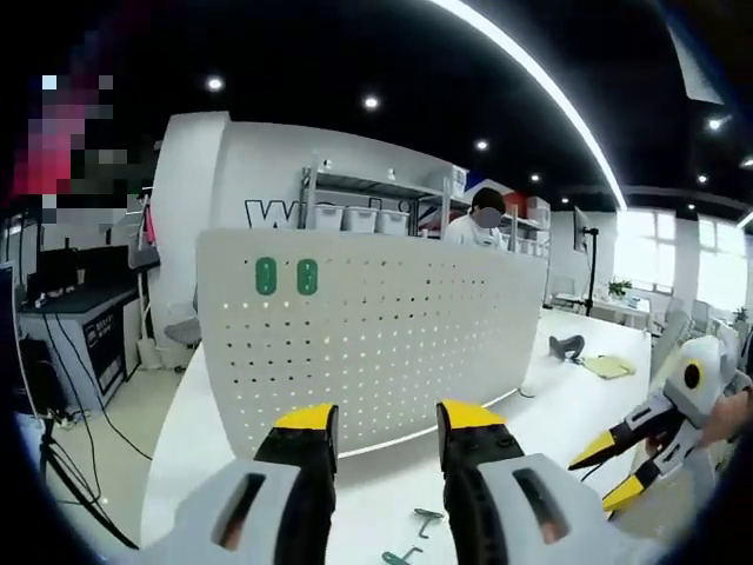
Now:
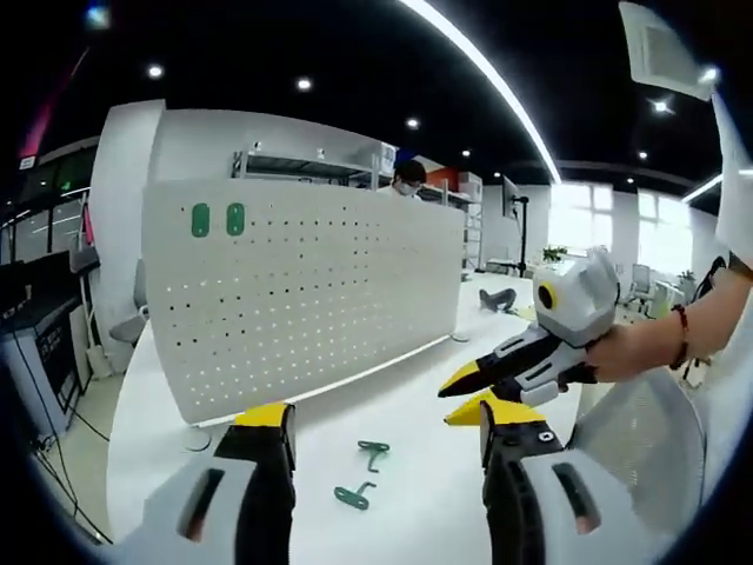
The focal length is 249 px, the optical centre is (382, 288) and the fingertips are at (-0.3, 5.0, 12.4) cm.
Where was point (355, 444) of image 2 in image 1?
[410, 510]
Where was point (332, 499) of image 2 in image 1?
[376, 560]
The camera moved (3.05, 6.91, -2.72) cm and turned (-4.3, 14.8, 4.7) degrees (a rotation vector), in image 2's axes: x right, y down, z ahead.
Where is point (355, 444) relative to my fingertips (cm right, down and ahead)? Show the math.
Same point in image 1: (410, 510)
Lens distortion: too large to triangulate
Depth by eye ≈ 31.0 cm
Right of the camera ≈ -3.9 cm
Down from the camera ≈ 22.7 cm
From the fingertips = (right, down, depth) - fingertips = (-3.9, 22.7, 31.0) - (-0.3, 5.0, 12.4) = (-3.6, 17.7, 18.6) cm
Between the fingers? no
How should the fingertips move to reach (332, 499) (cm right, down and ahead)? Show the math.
Same point in image 1: (376, 560)
Lens distortion: too large to triangulate
Depth by eye ≈ 21.0 cm
Right of the camera ≈ -6.0 cm
Down from the camera ≈ 24.9 cm
From the fingertips = (right, down, depth) - fingertips = (-6.0, 24.9, 21.0) - (-0.3, 5.0, 12.4) = (-5.7, 19.9, 8.6) cm
Between the fingers? no
